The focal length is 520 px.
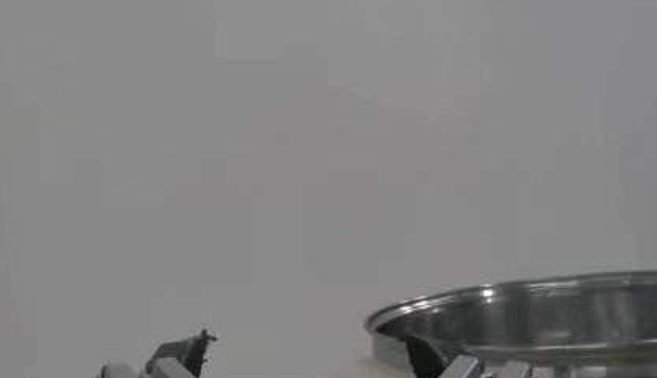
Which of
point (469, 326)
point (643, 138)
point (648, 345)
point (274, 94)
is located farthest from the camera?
point (643, 138)

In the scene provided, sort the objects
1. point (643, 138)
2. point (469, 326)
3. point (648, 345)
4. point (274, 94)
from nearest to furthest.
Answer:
point (648, 345) → point (469, 326) → point (274, 94) → point (643, 138)

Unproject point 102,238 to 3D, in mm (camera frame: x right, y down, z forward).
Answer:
(-264, 57, 581)

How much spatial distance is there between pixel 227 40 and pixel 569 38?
45.5cm

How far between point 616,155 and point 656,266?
0.167 meters

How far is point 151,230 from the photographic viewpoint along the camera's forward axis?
0.595 m

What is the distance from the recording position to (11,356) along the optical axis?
553 millimetres

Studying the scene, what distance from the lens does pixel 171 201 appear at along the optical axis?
602mm

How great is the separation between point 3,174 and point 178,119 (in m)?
0.205

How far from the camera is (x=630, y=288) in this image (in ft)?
1.590

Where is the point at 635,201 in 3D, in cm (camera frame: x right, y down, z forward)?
(42.4, 1.9, 76.3)

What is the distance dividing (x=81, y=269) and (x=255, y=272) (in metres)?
0.204

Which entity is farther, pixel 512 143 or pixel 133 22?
pixel 512 143

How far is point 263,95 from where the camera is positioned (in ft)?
2.071

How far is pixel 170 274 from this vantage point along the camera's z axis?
1.970 ft

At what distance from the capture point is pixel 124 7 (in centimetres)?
58.9

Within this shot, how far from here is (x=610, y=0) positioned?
0.753 m

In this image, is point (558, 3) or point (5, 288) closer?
point (5, 288)

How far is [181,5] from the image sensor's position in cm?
60.6

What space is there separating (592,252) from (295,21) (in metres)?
0.505

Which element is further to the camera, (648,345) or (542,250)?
(542,250)

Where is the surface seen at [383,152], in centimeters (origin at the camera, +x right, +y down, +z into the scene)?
(6.7, -4.5, 67.1)

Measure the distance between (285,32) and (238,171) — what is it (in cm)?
17.7
